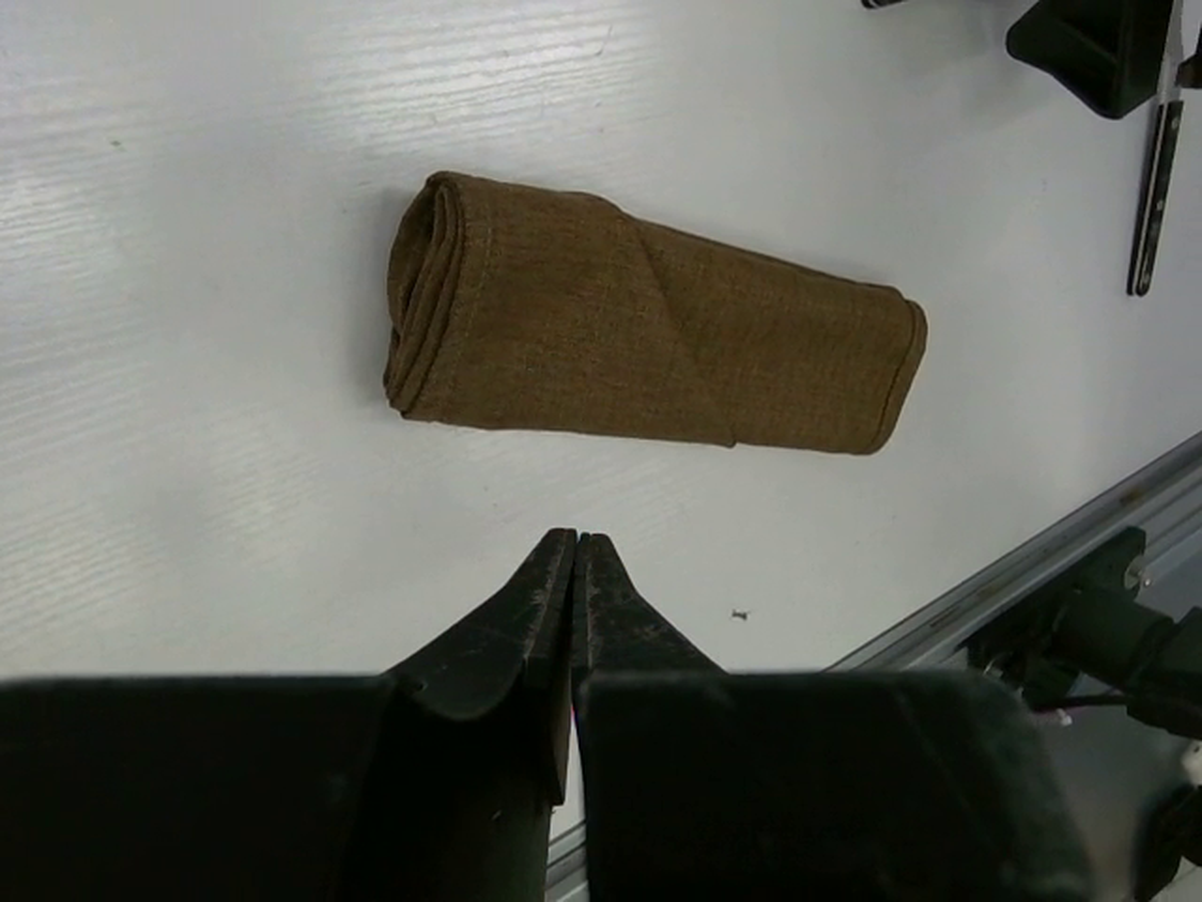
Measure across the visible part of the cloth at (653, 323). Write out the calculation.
True size ≈ 8.2 cm
Edges: (636, 436), (669, 229)
Apparent size = sqrt((669 - 636)^2 + (436 - 229)^2) = 210 px
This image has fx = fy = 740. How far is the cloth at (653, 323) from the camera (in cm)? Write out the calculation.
Distance = focal length * true size / apparent size = 740 * 8.2 / 210 = 28.9 cm
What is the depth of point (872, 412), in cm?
35.2
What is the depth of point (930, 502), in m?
0.442
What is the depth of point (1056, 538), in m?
0.530
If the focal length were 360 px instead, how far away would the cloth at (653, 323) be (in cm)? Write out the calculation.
Distance = focal length * true size / apparent size = 360 * 8.2 / 210 = 14.1 cm
